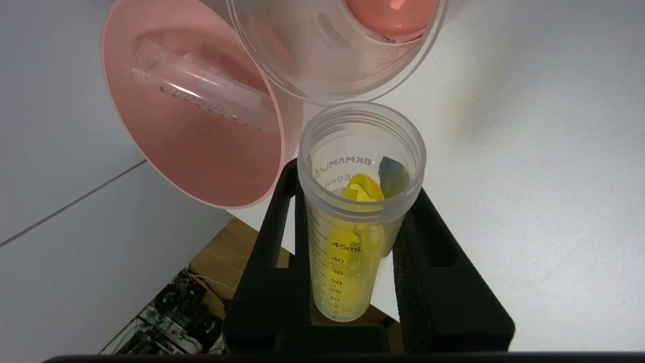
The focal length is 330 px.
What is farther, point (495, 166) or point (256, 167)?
point (256, 167)

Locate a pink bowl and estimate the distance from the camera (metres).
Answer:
(201,166), 0.273 metres

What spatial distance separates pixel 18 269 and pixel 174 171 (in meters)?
0.22

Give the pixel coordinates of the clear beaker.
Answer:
(312, 55)

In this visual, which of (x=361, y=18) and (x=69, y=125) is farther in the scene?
(x=69, y=125)

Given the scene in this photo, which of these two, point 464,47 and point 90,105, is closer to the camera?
point 464,47

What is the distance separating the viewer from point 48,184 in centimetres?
30.7

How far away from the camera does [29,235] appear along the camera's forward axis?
12.49 inches

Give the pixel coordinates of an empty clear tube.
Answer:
(201, 94)

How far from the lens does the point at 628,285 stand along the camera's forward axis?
224 millimetres

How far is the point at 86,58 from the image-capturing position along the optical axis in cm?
27.8

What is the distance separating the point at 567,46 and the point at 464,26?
0.05 m

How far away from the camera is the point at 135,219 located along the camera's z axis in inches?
18.29

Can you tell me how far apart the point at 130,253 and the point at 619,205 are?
0.57 metres

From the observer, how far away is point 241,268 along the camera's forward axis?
202.6cm

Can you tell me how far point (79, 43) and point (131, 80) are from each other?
0.07 m

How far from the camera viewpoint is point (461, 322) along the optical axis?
2.53 inches

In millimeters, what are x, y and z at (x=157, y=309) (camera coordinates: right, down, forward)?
(-1178, 955, 2356)

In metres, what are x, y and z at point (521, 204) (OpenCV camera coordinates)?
(0.143, 0.018, 0.228)

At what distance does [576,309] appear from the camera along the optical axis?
25.3 centimetres
